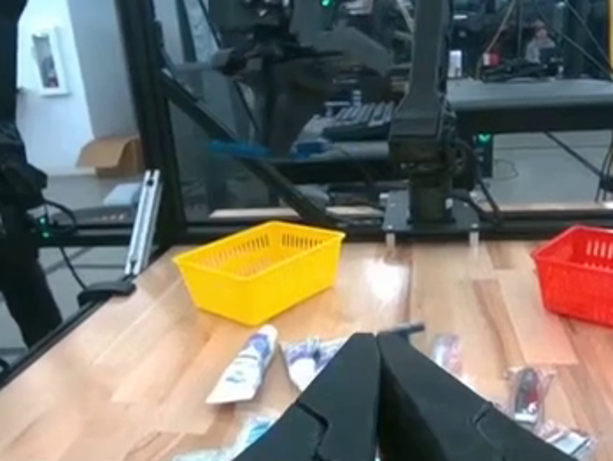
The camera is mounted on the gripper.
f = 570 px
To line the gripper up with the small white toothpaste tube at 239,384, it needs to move 0.08 meters left.
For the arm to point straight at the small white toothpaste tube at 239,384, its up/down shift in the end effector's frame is 0.18 meters down.
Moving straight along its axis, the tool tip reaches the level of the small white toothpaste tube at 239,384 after 0.27 meters.
